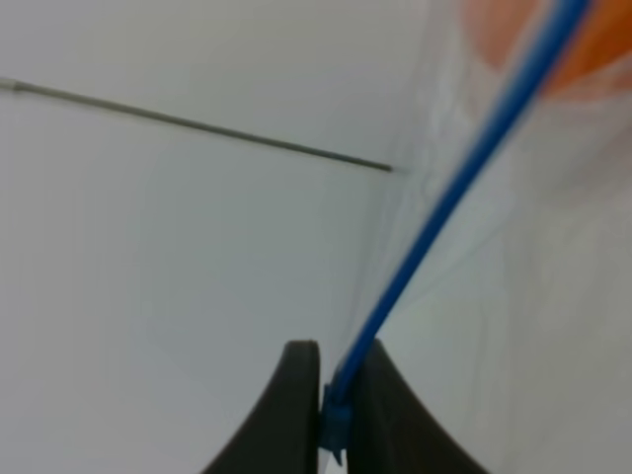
The spot at pixel [135, 415] sits 40.7 centimeters from the camera.
In camera coordinates, the spot at pixel [216, 394] has a depth of 41.1 centimeters.
The estimated depth of the spot at pixel [166, 229] from the camera is 42.5 centimeters.
In camera coordinates, the spot at pixel [63, 256] has a depth of 41.9 centimeters.
The z-distance from the camera to the spot at pixel [338, 116] is 44.3 centimeters.
